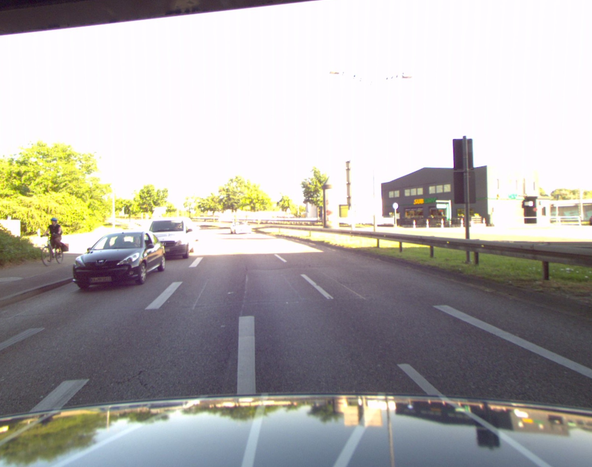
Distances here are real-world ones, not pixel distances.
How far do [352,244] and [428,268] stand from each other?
7.63 metres

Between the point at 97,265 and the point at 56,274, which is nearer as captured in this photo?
the point at 97,265

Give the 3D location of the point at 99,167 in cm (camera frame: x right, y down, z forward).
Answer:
(-3275, -1104, 5441)

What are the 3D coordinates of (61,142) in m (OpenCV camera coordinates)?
(-39.64, -15.37, 54.45)

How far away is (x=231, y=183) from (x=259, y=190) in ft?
34.7

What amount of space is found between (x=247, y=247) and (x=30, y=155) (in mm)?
46789

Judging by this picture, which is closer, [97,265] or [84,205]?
[97,265]

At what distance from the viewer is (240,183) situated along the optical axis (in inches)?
2325

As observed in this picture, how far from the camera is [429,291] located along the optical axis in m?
7.86

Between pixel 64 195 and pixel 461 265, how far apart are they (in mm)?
48318

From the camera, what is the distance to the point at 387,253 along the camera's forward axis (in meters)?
13.6

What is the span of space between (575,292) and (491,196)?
4120cm

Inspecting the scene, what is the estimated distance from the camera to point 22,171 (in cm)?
4858

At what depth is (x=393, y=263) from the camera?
37.3 ft

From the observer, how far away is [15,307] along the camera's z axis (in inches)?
274

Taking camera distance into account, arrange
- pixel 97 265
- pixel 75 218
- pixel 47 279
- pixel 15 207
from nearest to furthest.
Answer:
pixel 97 265, pixel 47 279, pixel 15 207, pixel 75 218

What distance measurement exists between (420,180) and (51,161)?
2211 inches

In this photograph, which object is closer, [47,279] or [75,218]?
[47,279]

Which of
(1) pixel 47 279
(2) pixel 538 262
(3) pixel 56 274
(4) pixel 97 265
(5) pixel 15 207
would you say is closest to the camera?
(2) pixel 538 262

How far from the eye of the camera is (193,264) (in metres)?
13.4

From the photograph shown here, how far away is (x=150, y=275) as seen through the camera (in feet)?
31.6

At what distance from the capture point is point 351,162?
2411 centimetres

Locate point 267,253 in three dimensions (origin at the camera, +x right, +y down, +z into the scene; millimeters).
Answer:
(-1455, 978, 16710)
